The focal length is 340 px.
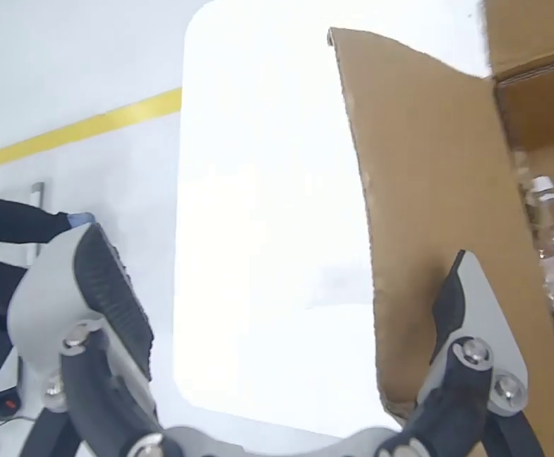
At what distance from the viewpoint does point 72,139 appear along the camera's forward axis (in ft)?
5.386

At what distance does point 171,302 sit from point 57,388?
1.252 m

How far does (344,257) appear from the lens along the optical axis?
379 millimetres

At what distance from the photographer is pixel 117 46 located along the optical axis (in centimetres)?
157.1

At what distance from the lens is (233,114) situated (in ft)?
1.543

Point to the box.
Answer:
(437, 180)

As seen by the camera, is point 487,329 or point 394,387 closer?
point 487,329

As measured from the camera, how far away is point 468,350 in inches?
3.11

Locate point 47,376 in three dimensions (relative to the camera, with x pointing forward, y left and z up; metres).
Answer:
(0.079, 0.055, -0.035)

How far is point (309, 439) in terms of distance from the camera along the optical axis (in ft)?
3.187

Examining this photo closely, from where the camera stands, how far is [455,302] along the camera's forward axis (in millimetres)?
100

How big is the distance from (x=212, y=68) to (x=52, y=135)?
1.642m

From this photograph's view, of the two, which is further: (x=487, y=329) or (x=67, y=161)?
(x=67, y=161)

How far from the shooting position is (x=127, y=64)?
1.526m

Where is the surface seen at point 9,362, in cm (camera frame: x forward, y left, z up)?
(155.7, 128.4, -64.3)

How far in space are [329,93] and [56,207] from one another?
1.678 m

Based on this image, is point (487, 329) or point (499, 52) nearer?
point (487, 329)

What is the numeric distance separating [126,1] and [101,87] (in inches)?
16.94
